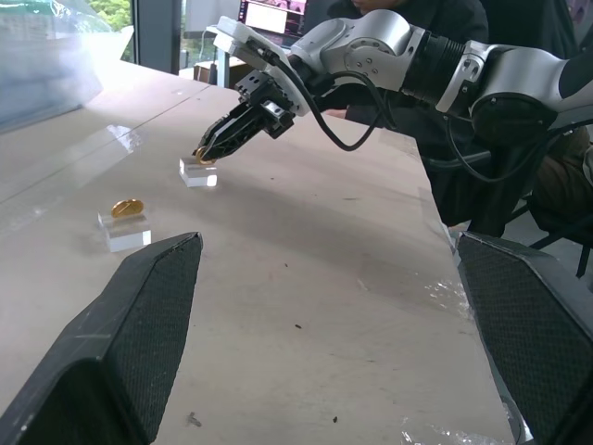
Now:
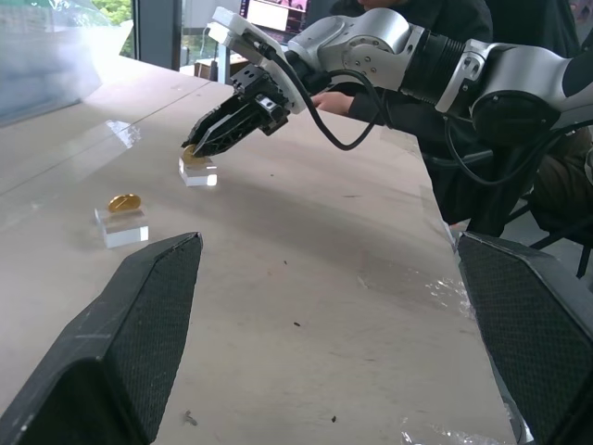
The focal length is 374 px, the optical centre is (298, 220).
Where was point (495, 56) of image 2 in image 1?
[494, 57]
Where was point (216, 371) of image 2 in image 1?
[219, 373]
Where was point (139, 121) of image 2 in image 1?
[140, 126]
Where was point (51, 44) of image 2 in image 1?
[52, 50]
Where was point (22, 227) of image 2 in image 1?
[26, 232]
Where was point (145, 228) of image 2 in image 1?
[148, 232]
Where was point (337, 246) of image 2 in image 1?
[337, 248]
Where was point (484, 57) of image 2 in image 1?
[483, 58]
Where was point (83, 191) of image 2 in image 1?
[86, 196]
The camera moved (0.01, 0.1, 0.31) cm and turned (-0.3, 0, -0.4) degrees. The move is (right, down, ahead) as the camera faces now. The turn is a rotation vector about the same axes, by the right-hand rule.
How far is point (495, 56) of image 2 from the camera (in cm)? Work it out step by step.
In image 1: (494, 57)
Lens distortion: small
Without the rotation = (494, 57) rotated by (0.3, 0, 0.4) degrees = (496, 56)
Shift in x = 496 − 495 = 1 px, too small to triangulate
Estimated depth ≈ 31.2 cm
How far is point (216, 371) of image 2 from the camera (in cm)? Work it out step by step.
In image 1: (219, 373)
Lens distortion: small
Without the rotation = (219, 373) rotated by (0.3, 0, 0.4) degrees = (218, 370)
Shift in x = 218 − 216 = 2 px, too small to triangulate
Estimated depth ≈ 19.2 cm
